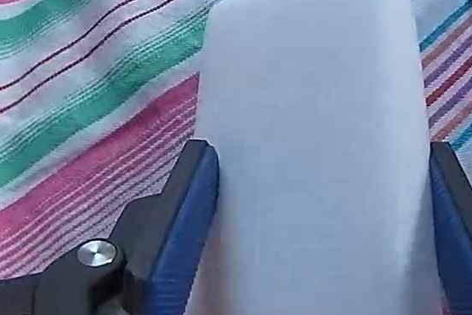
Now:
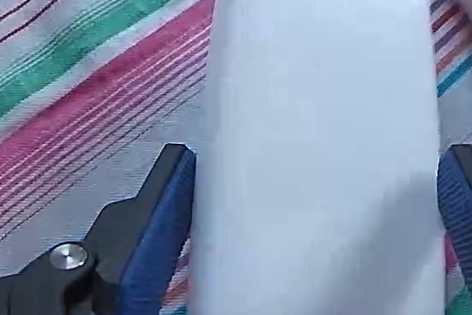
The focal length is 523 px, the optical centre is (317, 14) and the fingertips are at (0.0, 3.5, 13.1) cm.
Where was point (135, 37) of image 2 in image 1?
[188, 70]
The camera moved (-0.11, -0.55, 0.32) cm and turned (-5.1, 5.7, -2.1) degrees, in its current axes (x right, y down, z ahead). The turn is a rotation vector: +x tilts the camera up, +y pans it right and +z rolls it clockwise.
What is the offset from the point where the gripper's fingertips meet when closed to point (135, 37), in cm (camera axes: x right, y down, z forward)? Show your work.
Match in image 1: (188, 70)
Lens distortion: small
Corrected for the turn = (188, 70) rotated by (5.1, -5.7, 2.1) degrees = (131, 18)
Parallax in y = 18 − 37 = -19 px
Pixels from centre = 18 − 14 = 4 px
Depth = (focal length × move down − pixels from centre × move ahead) / parallax = (523 × (-0.55) − 4 × 0.32) / (-19) = (-287.65 − 1.28) / (-19) = -288.93 / (-19) = 15.2 cm
Right of the camera ≈ -5.5 cm
Down from the camera ≈ 0.7 cm
Offset = (right, down, depth) − fingertips = (-5.5, 0.7, 15.2) − (0.0, 3.5, 13.1) = (-5.5, -2.8, 2.1) cm
Between the fingers? no
